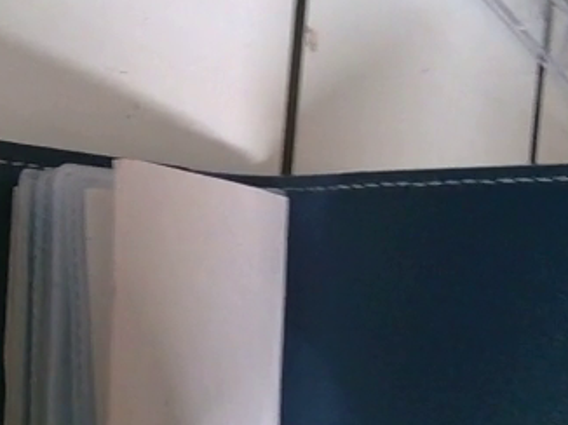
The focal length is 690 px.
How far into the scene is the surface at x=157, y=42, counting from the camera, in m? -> Estimated at 0.14 m.
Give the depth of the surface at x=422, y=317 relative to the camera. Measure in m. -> That's 0.13 m.
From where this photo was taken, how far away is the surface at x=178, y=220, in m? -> Somewhere near 0.11 m.
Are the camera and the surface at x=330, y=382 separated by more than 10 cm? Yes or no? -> yes
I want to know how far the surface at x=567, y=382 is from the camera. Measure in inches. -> It's 5 in away.
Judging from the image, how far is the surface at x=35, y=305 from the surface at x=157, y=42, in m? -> Approximately 0.06 m.
